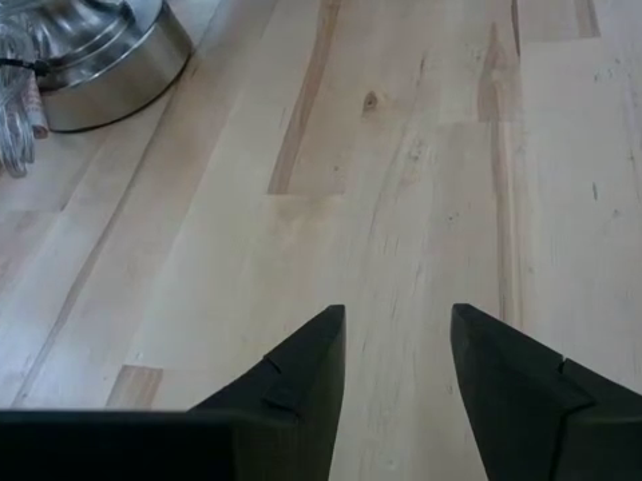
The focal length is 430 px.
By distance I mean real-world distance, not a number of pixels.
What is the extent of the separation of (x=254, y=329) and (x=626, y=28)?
0.846 feet

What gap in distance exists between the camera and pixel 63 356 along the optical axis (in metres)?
0.215

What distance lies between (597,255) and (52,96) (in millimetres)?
321

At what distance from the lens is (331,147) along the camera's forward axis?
241 millimetres

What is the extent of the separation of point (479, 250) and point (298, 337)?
4.84 inches

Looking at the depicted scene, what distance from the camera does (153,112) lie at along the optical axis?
0.305 metres

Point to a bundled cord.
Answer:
(3,92)

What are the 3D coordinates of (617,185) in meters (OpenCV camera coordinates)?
(0.131, -0.025, 0.180)

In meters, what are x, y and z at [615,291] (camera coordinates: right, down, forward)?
(0.114, 0.020, 0.156)

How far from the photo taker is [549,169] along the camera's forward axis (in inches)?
7.63

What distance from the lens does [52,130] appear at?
325 millimetres

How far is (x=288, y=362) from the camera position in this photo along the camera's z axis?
0.073 metres

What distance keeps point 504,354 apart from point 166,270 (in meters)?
0.188

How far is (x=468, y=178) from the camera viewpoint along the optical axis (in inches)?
8.03

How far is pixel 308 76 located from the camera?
28.1cm

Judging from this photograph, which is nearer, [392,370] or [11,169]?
[392,370]

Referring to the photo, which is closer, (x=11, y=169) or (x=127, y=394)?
(x=127, y=394)

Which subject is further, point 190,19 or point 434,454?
point 190,19
